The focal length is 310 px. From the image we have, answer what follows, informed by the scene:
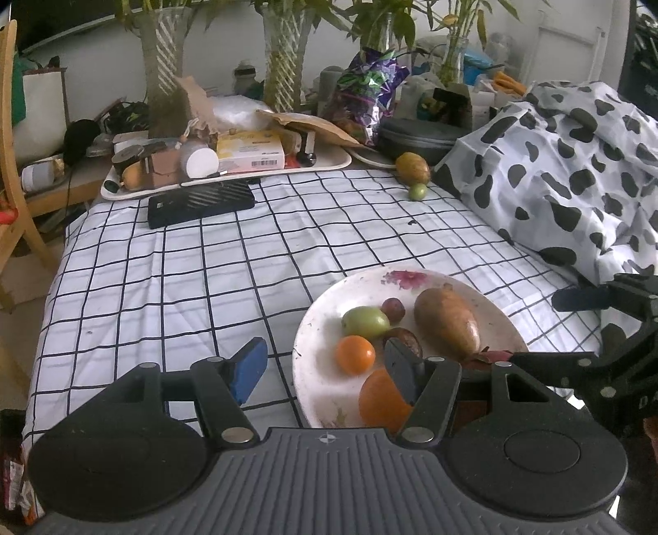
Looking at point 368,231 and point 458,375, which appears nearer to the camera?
point 458,375

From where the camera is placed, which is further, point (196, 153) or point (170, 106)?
point (170, 106)

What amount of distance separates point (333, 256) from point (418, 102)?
0.527 metres

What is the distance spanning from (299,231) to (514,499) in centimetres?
34.6

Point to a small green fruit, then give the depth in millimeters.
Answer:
[417,191], 445 millimeters

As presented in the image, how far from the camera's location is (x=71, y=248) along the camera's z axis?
0.966 feet

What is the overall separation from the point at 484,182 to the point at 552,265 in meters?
0.178

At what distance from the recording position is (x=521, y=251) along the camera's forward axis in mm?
397

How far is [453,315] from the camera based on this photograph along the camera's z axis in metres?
0.232

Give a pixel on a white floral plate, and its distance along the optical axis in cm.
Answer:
(411, 284), 28.4 cm

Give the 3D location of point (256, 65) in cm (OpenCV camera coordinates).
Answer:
(-23.1, -68.4, 81.6)

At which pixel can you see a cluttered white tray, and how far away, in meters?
[329,165], 0.503 meters

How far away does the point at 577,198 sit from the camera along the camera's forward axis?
1.380 ft

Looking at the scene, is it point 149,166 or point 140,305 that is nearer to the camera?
point 140,305

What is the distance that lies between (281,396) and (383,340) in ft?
0.292

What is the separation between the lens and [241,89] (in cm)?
77.7

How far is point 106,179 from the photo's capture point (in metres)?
0.396

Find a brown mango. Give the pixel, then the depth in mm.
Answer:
(446, 321), 232 mm

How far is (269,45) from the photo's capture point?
0.451 metres

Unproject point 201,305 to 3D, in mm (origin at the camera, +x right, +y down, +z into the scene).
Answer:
(-115, 29, 265)

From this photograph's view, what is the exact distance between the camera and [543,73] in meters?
0.837

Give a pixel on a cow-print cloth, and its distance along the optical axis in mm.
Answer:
(575,172), 440 mm
